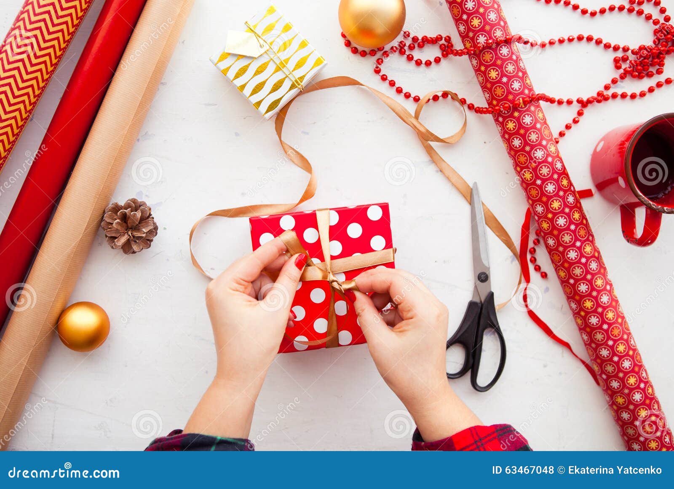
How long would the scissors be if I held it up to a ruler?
21.7 centimeters
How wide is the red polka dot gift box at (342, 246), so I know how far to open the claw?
14.0 centimeters
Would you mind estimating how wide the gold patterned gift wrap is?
8.4 centimeters
